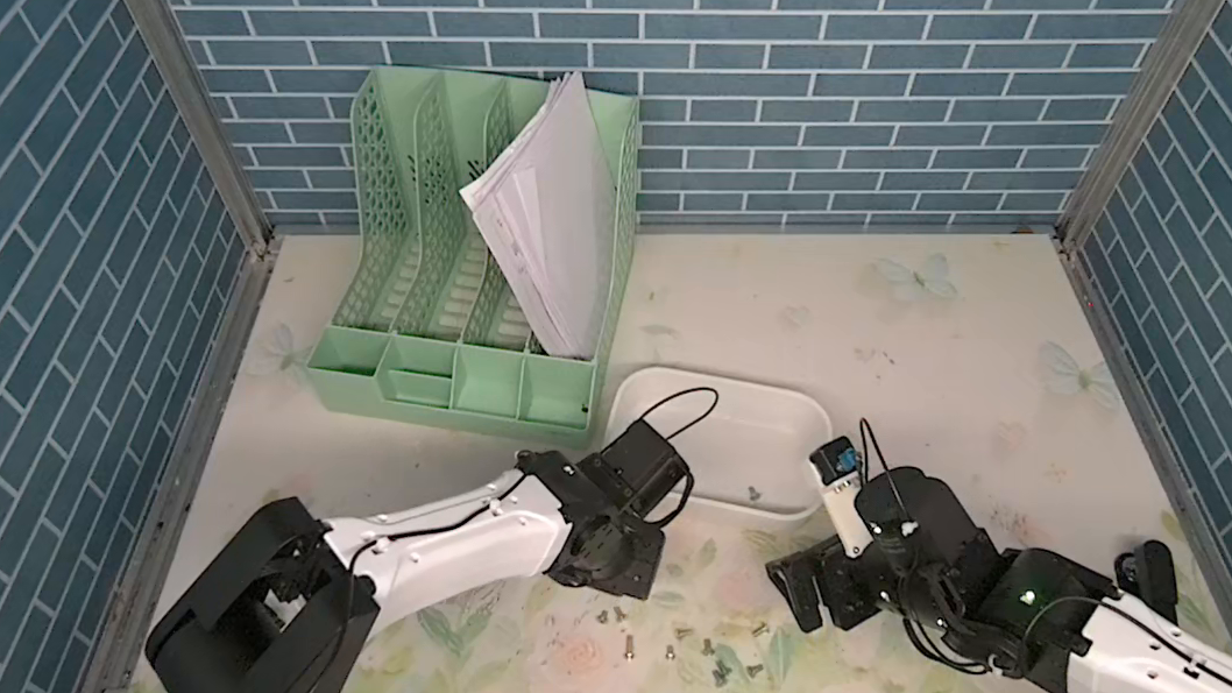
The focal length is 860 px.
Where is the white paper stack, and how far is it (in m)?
(543, 206), 0.923 m
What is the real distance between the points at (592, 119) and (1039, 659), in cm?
72.8
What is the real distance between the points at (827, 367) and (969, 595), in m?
0.503
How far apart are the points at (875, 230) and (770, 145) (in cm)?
24.5
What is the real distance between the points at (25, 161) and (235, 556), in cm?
54.0
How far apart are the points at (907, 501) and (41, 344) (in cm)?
78.6
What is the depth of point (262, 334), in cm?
112.2
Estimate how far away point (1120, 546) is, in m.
0.934
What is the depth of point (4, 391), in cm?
76.1
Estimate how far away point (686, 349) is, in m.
1.096
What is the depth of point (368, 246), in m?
1.081
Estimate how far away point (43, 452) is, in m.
0.815
